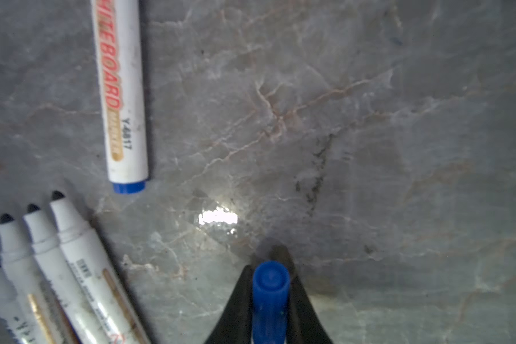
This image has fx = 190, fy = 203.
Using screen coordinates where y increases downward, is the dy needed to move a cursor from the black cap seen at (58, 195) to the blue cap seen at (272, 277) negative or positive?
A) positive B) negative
A) positive
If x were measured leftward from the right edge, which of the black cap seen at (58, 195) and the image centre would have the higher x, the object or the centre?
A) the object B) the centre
A) the object
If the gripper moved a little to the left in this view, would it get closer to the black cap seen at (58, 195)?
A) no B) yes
B) yes
